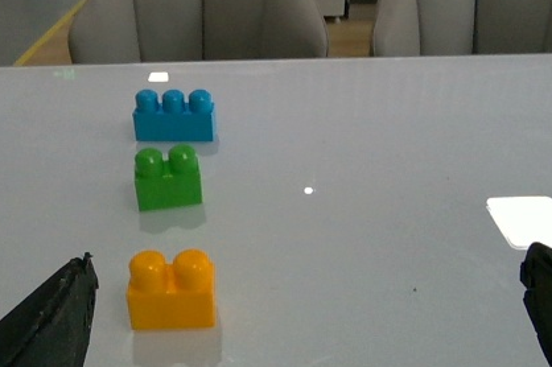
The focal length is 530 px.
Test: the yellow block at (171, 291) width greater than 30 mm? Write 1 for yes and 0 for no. 1
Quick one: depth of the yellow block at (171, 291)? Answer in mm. 378 mm
